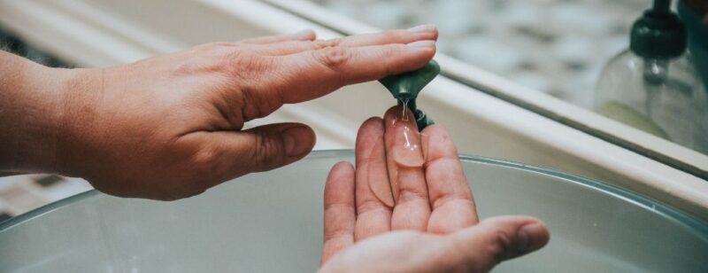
Edge to edge, how wide is the green soap pump nozzle at column 411, row 89 (centimeters)? Round it. -> 3 cm
Camera-to-green soap pump nozzle at column 411, row 89 range (centimeters)? Round it. -> 59 cm
